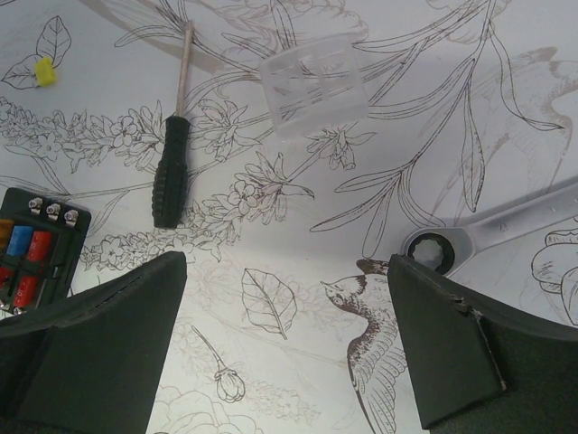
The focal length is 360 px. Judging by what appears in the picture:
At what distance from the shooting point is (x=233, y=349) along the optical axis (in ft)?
0.749

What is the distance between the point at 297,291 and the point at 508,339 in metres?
0.160

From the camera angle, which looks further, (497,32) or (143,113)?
(143,113)

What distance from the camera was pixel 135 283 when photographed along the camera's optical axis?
0.102 metres

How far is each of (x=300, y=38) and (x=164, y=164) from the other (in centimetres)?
12.3

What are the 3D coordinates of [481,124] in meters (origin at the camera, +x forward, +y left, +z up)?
(0.215, -0.116, 0.058)

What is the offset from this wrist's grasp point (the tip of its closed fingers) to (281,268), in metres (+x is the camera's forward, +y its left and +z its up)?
(0.079, 0.001, -0.013)

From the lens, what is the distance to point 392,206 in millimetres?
220

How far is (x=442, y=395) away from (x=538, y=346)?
0.046 meters

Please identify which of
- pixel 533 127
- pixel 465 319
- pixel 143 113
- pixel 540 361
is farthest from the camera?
pixel 143 113

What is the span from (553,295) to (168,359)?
240mm

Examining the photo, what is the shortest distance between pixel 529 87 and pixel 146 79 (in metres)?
0.252

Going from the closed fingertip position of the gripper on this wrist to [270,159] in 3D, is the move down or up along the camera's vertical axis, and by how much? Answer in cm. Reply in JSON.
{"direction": "up", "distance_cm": 5.7}

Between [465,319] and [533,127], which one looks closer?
[465,319]

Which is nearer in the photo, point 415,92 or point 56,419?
point 56,419

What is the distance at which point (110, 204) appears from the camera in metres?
0.249

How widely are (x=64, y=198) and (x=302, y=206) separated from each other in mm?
174

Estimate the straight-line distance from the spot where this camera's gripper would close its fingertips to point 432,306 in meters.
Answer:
0.064

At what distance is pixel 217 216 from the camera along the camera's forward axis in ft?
0.775

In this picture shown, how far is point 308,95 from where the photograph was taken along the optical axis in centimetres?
23.3

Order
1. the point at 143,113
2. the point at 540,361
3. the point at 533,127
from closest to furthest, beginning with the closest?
the point at 540,361
the point at 533,127
the point at 143,113

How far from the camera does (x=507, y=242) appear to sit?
0.682ft

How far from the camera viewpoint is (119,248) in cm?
24.5

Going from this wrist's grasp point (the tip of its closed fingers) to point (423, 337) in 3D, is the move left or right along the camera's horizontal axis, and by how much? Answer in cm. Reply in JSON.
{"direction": "right", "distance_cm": 4.8}

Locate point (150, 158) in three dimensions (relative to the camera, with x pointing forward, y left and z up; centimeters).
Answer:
(24.7, 9.9, 4.2)

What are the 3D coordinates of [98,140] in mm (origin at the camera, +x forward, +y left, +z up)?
(254, 139, 56)

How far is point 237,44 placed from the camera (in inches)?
9.57
